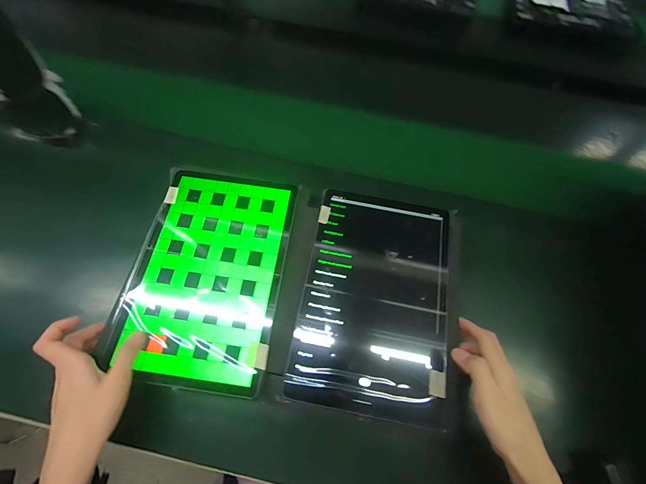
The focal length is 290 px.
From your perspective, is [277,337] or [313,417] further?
[313,417]

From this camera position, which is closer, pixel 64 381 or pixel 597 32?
pixel 64 381

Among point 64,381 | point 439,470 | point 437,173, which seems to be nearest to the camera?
point 64,381

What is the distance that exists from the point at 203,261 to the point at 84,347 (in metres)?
0.148

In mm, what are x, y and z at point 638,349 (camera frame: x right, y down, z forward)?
(390, 134, 360)

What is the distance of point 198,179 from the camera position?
387 mm

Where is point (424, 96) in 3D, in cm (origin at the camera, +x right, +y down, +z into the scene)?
(19.8, -28.5, 56.9)

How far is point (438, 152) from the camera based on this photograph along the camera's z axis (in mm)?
559

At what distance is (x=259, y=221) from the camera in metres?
0.366

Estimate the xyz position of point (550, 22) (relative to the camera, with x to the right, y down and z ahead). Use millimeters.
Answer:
(459, -442, 585)

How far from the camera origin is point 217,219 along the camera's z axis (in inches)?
14.47

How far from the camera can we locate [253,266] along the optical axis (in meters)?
0.345

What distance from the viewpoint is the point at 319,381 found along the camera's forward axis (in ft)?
1.005

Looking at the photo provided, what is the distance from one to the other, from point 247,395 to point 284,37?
0.651 meters

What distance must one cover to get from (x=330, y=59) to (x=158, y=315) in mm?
578

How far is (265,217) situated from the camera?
1.210ft

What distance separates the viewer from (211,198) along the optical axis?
37.6 cm

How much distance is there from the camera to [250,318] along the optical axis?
324 millimetres

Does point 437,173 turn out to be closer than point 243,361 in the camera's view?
No

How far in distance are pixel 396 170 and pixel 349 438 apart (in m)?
0.466

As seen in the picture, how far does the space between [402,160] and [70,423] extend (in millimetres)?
593

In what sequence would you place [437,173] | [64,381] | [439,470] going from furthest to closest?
[437,173] > [439,470] > [64,381]

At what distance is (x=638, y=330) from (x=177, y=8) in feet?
3.067
